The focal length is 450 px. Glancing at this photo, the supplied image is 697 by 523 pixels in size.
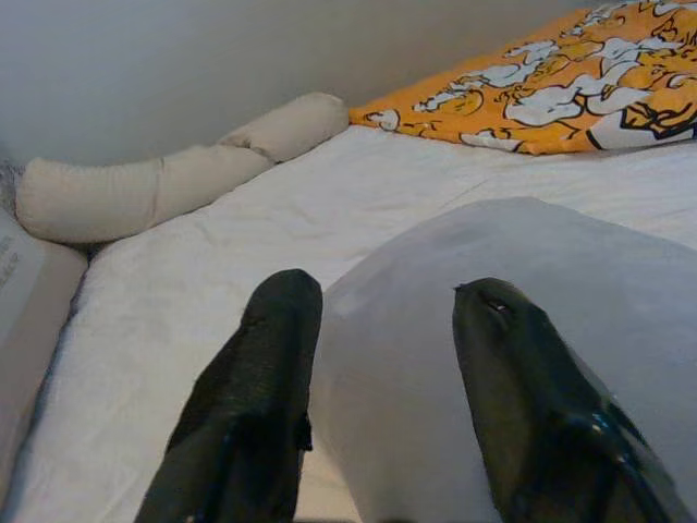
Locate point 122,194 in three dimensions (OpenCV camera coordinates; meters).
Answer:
(-0.467, -0.136, 0.893)

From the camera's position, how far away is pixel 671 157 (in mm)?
518

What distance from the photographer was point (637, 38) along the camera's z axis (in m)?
0.84

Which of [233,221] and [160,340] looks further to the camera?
[233,221]

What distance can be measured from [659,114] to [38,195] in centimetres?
102.0

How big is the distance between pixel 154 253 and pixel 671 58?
932mm

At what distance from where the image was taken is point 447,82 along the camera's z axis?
104.9 centimetres

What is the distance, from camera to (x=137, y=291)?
693 mm

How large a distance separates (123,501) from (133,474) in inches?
0.97

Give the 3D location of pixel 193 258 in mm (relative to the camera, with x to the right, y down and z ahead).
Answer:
(-263, -5, 730)

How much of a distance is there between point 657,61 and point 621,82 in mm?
87

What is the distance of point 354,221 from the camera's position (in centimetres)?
66.0

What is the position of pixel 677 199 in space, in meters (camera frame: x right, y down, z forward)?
(0.335, -0.064, 0.455)

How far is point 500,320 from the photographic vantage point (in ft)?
0.26

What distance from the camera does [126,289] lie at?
28.22 inches

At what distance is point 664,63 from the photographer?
69.7 cm

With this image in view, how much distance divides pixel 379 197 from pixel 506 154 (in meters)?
0.20

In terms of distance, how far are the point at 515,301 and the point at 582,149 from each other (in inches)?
23.27

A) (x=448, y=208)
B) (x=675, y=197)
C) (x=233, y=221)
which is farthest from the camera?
(x=233, y=221)

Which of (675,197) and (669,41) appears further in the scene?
(669,41)

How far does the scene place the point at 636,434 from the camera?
62mm

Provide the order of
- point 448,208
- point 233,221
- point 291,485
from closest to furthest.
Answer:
1. point 291,485
2. point 448,208
3. point 233,221

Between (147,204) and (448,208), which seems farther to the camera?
(147,204)
